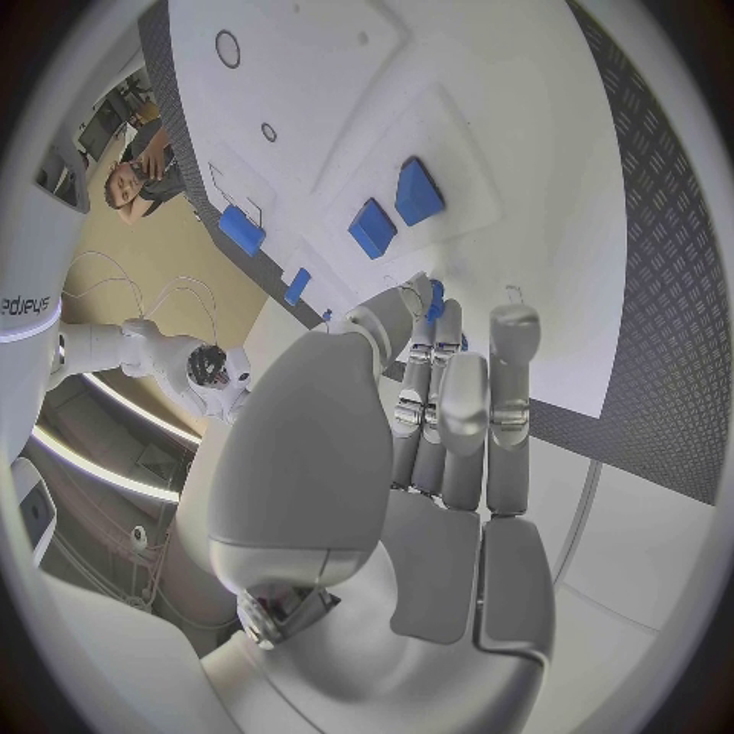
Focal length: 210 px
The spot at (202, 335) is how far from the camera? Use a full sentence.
The range from the camera to the spot at (202, 335) is 150.5 cm.
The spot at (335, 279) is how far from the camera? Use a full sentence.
The range from the camera to the spot at (335, 279) is 21.8 cm.
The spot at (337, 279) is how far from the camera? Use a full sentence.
The range from the camera to the spot at (337, 279) is 21.9 cm.
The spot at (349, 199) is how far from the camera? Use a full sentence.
The range from the camera to the spot at (349, 199) is 11.2 cm.
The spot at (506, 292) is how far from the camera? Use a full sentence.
The range from the camera to the spot at (506, 292) is 10.4 cm.
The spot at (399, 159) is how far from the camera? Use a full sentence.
The range from the camera to the spot at (399, 159) is 7.5 cm.
